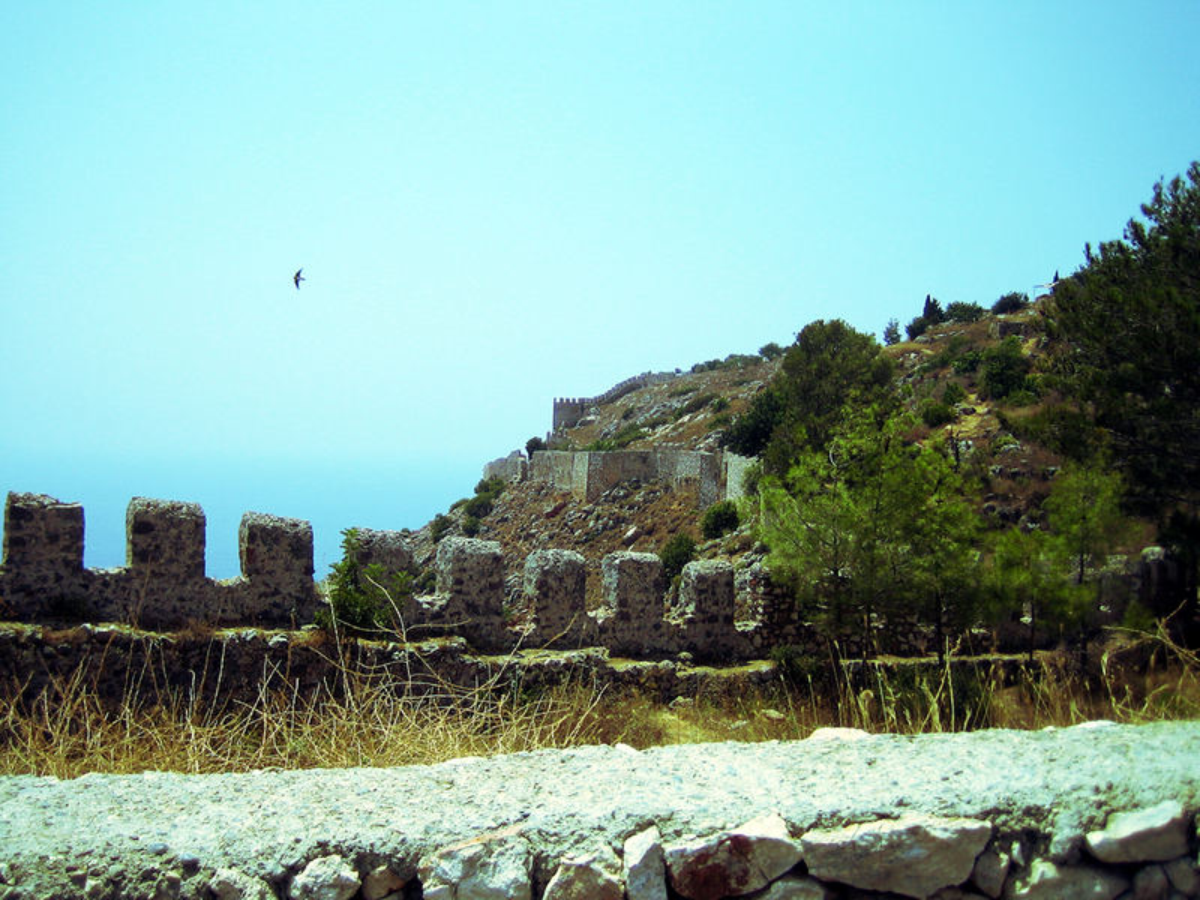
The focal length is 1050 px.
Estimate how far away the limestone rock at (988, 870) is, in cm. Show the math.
Opposite edges: (1000, 850), (982, 894)
Actual size ≈ 17.1 cm
Size in the image = √((1000 - 982)² + (894 - 850)²) = 48 px
Distance = focal length · actual size / size in the image = 1050 · 17.1 / 48 = 374.1 cm
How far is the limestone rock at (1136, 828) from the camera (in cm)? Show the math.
Opposite edges: (1087, 848), (1189, 823)
Actual size ≈ 38.4 cm
Size in the image = √((1189 - 1087)² + (848 - 823)²) = 105 px
Distance = focal length · actual size / size in the image = 1050 · 38.4 / 105 = 384.0 cm
